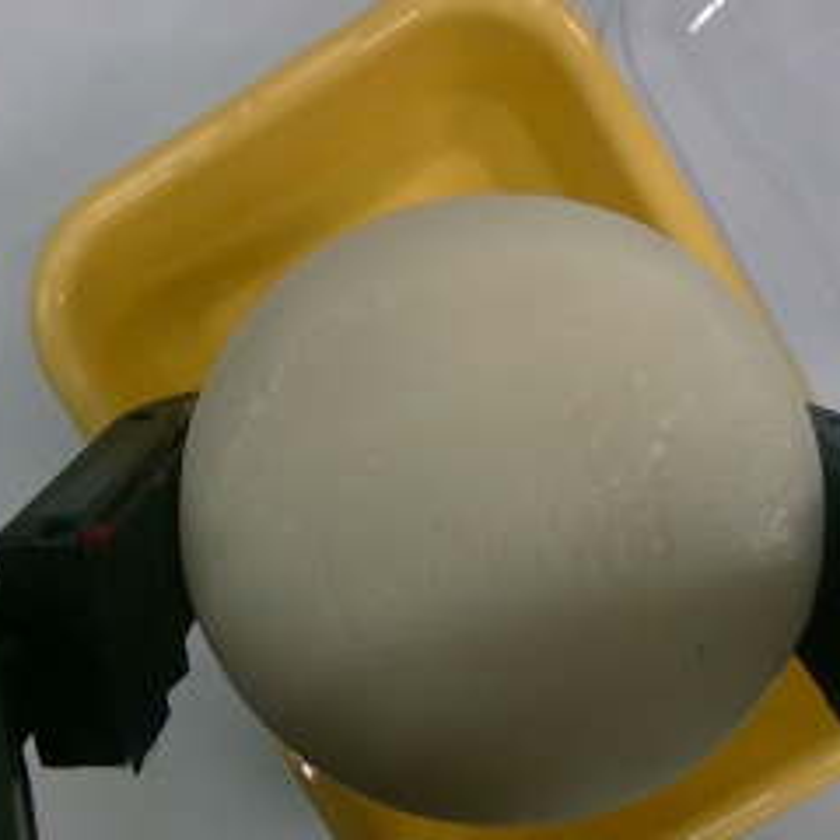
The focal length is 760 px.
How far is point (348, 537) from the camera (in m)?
0.07
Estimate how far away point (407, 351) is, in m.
0.07
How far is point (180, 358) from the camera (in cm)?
14.1
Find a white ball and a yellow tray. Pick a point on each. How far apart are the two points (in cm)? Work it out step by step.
White ball: at (505, 474), depth ~ 6.8 cm
Yellow tray: at (456, 96), depth ~ 12.3 cm
Gap in the image plane ~ 5.8 cm
Depth gap = 12.3 - 6.8 = 5.5 cm
Distance = sqrt(gap in the image plane**2 + depth gap**2) = sqrt(5.8**2 + 5.5**2) = 8.0 cm
